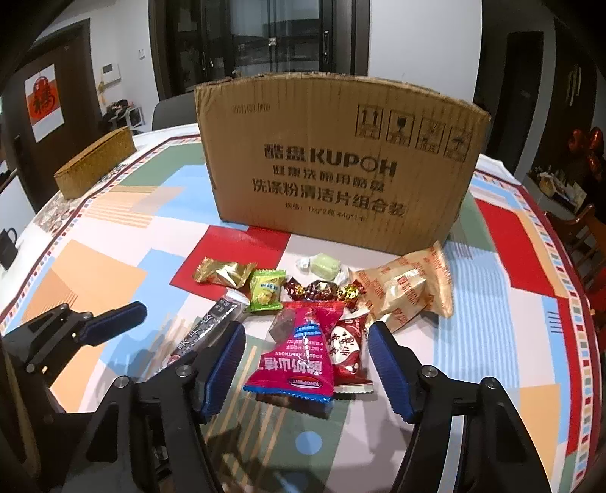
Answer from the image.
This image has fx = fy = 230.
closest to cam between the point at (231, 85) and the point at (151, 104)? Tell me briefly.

Looks like the point at (231, 85).

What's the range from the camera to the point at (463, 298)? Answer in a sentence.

The point at (463, 298) sits about 0.183 m away.

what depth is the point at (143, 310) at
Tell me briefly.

Estimated at 0.138 m.

